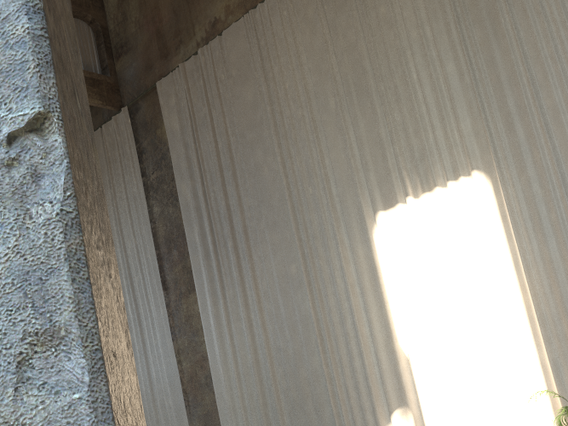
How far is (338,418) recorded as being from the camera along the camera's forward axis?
37.3 ft

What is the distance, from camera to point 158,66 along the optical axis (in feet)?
49.9

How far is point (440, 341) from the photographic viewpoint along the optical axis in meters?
10.4

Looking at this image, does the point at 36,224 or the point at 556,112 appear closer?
the point at 36,224

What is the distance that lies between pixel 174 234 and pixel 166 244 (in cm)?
30

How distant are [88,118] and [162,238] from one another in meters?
13.7

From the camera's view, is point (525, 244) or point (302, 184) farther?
point (302, 184)

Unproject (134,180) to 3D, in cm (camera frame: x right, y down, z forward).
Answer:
(-301, -65, 1521)

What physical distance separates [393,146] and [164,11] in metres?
6.37

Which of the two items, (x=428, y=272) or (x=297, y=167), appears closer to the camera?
(x=428, y=272)

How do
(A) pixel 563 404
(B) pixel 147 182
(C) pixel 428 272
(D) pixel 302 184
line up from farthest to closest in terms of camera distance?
(B) pixel 147 182 → (D) pixel 302 184 → (C) pixel 428 272 → (A) pixel 563 404

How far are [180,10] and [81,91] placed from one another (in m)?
14.2

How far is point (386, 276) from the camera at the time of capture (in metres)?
11.1

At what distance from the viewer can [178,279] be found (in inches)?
566

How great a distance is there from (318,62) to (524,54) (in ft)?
11.2

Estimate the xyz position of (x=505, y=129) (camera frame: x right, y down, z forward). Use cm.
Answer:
(287, -105, 1010)

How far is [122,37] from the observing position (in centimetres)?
1610

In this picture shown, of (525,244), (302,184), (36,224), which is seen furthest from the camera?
(302,184)

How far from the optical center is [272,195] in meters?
12.7

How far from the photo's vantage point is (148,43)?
15488mm

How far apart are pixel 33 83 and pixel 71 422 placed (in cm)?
43

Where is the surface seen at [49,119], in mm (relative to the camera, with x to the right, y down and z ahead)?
(-301, -119, 975)

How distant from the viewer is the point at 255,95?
13141mm
